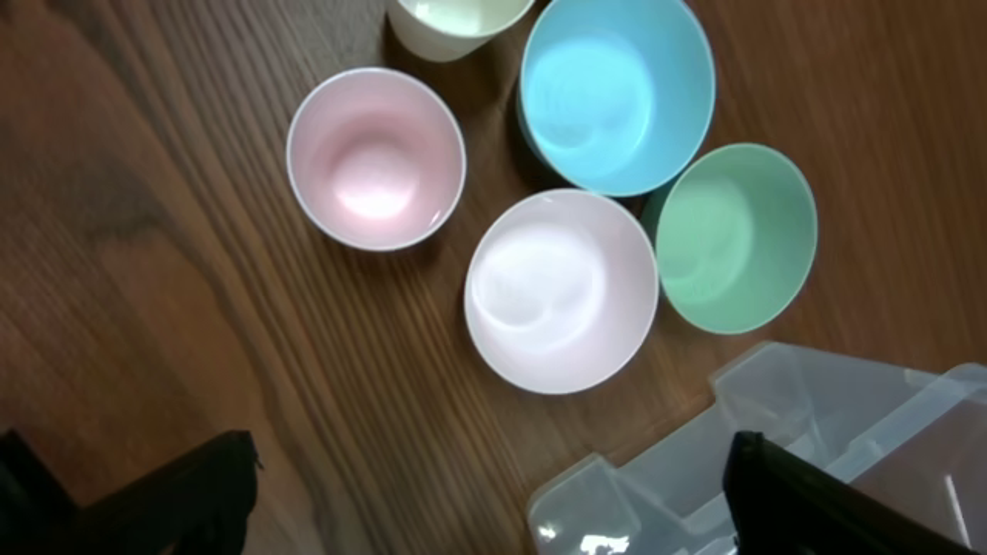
Q1. Compute the x-y correction (gripper frame, no approach) needed to point the gripper at the light blue cup. (Unit: cm)
A1. right: 8.0, then up: 4.9

Q2. What's the along-axis gap between the gripper tips and the light blue cup in cm? Just the number.
A2. 27.6

